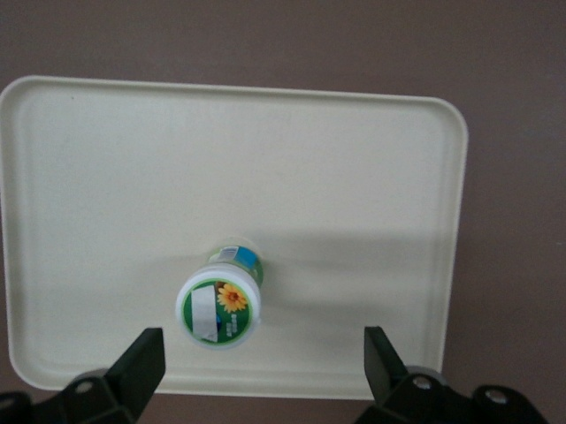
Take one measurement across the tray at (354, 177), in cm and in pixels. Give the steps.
Physical size ≈ 27.0 cm
Edges: (225, 395), (234, 87)
Apparent size = √((234 − 225)² + (395 − 87)²) = 308 px
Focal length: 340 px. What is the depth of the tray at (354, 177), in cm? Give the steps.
Distance from the camera = focal length × physical size / apparent size = 340 × 27.0 / 308 = 29.8 cm
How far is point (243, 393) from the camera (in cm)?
30.7
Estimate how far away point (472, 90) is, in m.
0.29
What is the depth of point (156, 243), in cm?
29.4
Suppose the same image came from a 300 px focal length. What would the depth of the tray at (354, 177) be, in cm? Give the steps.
Distance from the camera = focal length × physical size / apparent size = 300 × 27.0 / 308 = 26.3 cm
